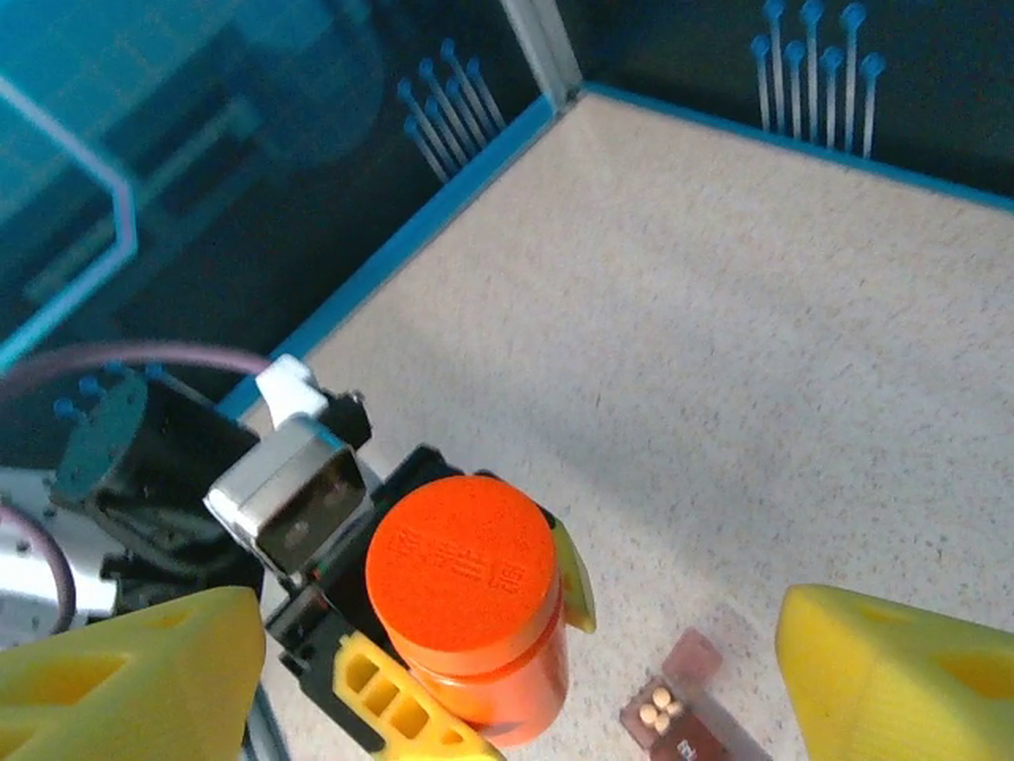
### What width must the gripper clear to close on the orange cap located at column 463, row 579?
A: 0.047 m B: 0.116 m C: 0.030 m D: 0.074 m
A

